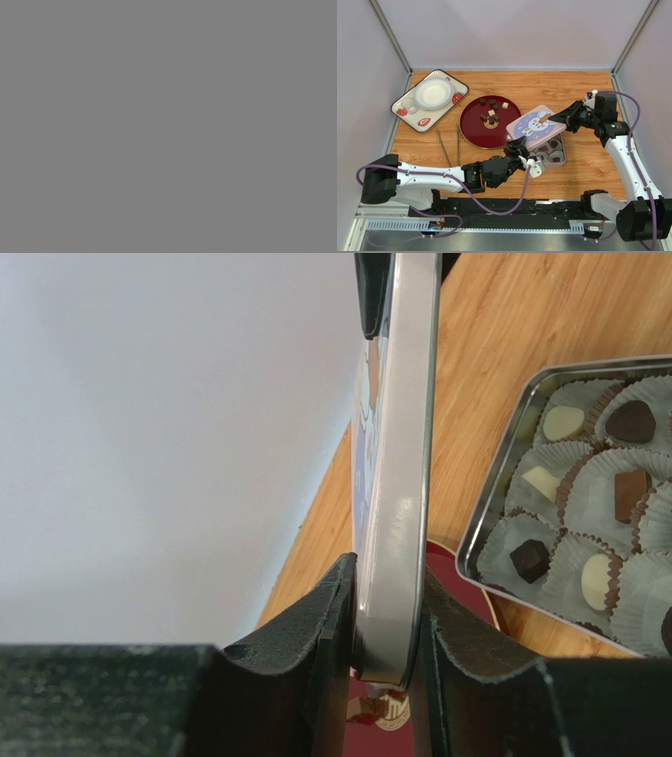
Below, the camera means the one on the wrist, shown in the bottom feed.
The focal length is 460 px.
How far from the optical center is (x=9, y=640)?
639 millimetres

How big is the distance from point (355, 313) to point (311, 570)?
404 millimetres

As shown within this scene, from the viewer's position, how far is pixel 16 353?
0.574m

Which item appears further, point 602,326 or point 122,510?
point 122,510

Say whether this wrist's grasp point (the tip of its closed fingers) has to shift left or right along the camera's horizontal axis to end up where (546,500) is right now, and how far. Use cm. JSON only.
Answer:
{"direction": "right", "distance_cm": 14.7}

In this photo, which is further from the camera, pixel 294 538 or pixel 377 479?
pixel 294 538

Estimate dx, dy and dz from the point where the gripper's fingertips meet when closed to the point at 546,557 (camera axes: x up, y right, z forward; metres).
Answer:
(-0.019, 0.144, 0.179)

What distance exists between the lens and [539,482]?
1.115 feet

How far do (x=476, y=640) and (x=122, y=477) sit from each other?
651mm

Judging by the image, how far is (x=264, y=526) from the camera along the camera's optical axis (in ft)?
2.418

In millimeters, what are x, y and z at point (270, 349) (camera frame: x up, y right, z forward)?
(228, -94, 680)

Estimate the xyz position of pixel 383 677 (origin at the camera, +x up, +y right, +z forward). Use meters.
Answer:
(-0.039, 0.011, 0.100)

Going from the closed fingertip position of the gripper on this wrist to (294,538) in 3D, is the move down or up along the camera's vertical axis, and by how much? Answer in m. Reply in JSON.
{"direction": "down", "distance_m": 0.034}

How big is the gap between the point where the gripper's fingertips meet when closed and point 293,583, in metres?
0.561

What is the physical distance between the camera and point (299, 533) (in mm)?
738

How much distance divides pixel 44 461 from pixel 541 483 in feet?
1.938

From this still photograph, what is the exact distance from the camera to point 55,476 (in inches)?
24.29

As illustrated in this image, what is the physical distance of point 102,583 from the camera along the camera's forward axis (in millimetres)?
668

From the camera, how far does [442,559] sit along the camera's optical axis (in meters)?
0.437

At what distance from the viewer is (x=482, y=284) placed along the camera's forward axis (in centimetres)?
55.8

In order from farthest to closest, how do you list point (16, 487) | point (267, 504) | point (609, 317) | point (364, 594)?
point (267, 504)
point (16, 487)
point (609, 317)
point (364, 594)

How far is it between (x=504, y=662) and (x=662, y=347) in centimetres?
37.5

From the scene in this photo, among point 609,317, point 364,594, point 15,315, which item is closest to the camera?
point 364,594

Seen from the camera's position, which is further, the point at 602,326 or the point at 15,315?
the point at 15,315

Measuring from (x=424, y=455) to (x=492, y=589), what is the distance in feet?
0.782

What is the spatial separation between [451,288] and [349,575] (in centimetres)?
61.2

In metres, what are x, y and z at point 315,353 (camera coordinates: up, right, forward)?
(0.232, -0.031, 0.705)
